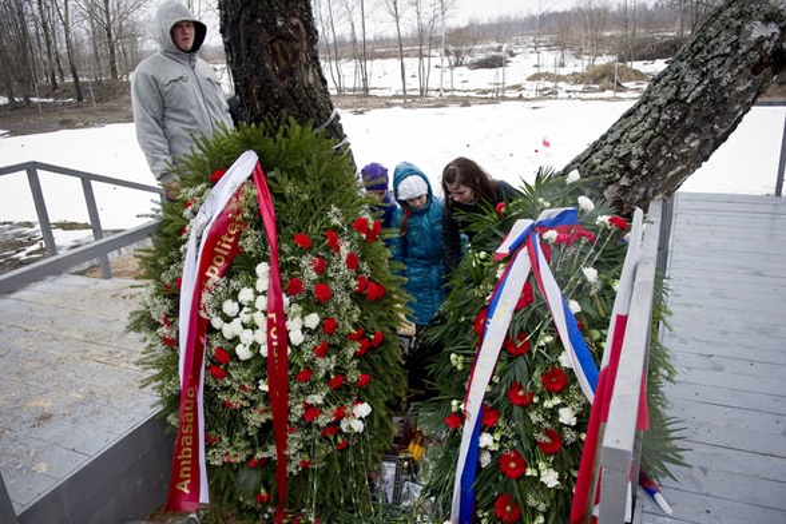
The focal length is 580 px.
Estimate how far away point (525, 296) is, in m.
1.954
